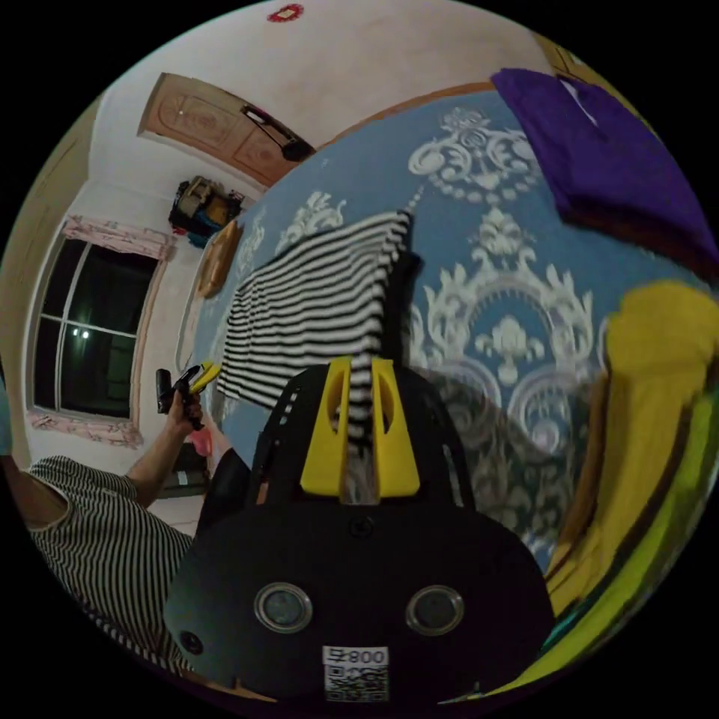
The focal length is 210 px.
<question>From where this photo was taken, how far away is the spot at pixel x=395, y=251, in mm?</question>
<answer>262 millimeters</answer>
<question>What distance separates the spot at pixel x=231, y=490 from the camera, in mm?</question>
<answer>484 millimeters</answer>
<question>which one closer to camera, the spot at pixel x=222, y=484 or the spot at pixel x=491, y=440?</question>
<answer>The spot at pixel x=491, y=440</answer>
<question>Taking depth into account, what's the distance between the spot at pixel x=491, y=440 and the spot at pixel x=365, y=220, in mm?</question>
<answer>379 millimeters</answer>
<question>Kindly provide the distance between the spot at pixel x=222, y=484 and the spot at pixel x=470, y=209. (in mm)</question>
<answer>848 millimeters</answer>
